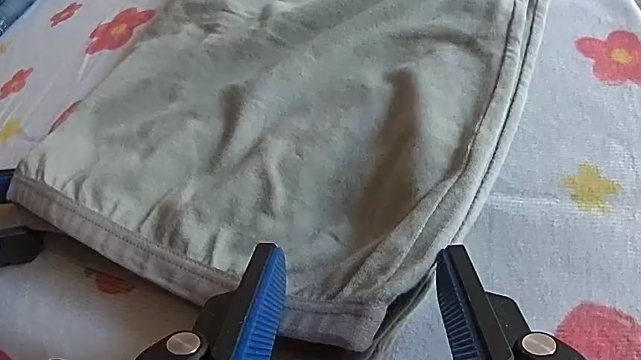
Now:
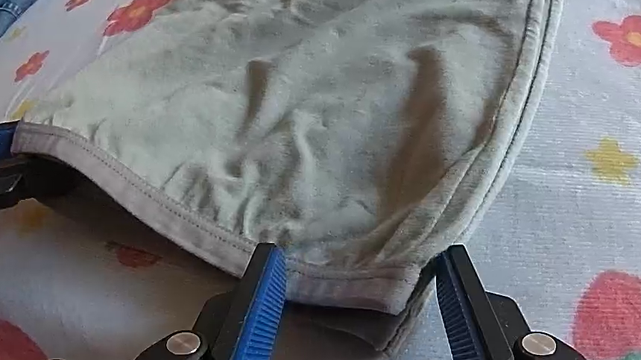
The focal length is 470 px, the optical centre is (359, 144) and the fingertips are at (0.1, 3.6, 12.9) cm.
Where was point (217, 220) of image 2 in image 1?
[186, 253]
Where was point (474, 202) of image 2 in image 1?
[445, 236]
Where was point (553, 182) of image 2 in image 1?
[530, 212]
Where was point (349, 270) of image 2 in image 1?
[317, 303]
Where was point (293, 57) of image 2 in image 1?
[268, 80]
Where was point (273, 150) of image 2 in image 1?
[245, 180]
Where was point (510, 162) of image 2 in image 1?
[486, 191]
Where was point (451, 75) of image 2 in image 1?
[427, 100]
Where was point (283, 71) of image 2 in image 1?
[258, 95]
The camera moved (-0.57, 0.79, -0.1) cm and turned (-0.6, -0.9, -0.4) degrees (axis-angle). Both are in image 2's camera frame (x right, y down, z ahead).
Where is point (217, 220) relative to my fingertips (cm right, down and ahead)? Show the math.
Same point in image 1: (186, 253)
Lens distortion: too large to triangulate
Depth: about 14.4 cm
Right of the camera: about -4.6 cm
Down from the camera: about 2.4 cm
Offset = (right, down, depth) - fingertips = (-4.6, 2.4, 14.4) - (0.1, 3.6, 12.9) = (-4.7, -1.2, 1.5) cm
Between the fingers? no
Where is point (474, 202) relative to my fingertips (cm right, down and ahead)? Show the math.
Same point in image 1: (445, 236)
Lens distortion: small
Corrected for the turn = (445, 236) rotated by (0.6, 0.9, 0.4) degrees = (452, 232)
Parallax in y = 232 - 202 = 30 px
Pixels from centre = 232 - 144 = 88 px
Depth = (focal length * move down - pixels from centre * move ahead) / parallax = (470 * 0.79 - 88 * (-0.1)) / 30 = (371.3 - (-8.8)) / 30 = 380.1 / 30 = 12.7 cm
Right of the camera = (x - centre x) * depth / focal length = (474 - 359) * 12.7 / 470 = 3.1 cm
Down from the camera = (y - centre y) * depth / focal length = (202 - 144) * 12.7 / 470 = 1.6 cm
Offset = (right, down, depth) - fingertips = (3.1, 1.6, 12.7) - (0.1, 3.6, 12.9) = (3.0, -2.0, -0.2) cm
Between the fingers? no
